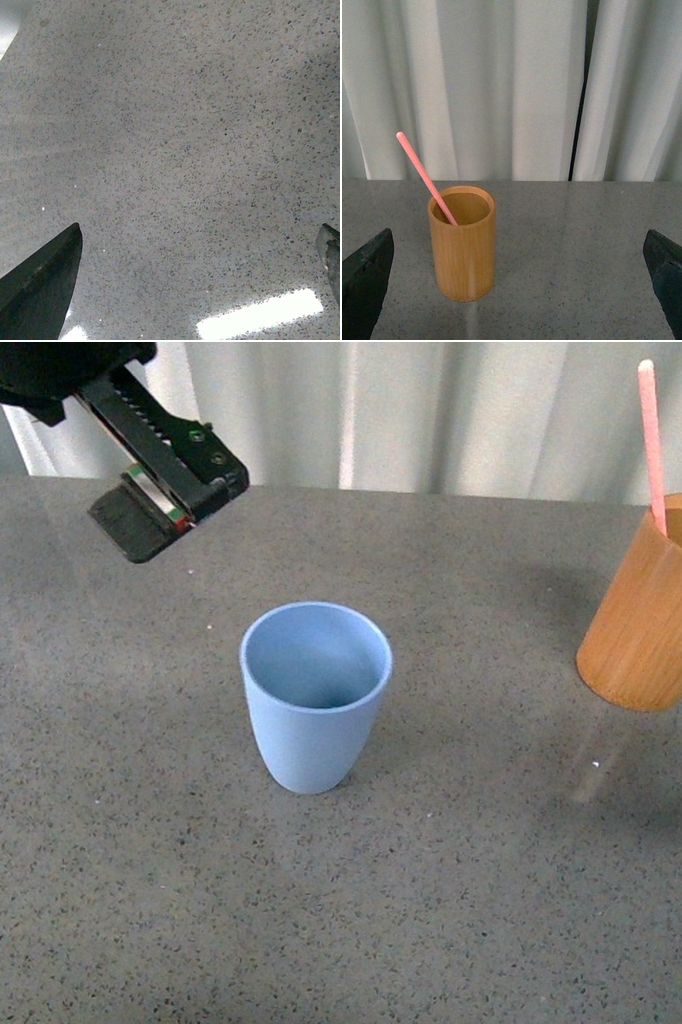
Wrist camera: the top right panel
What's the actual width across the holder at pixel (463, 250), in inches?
Just about 2.9 inches.
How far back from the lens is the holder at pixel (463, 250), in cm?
Somewhere near 34.0 centimeters.
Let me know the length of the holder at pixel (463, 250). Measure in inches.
About 5.7 inches, I think.
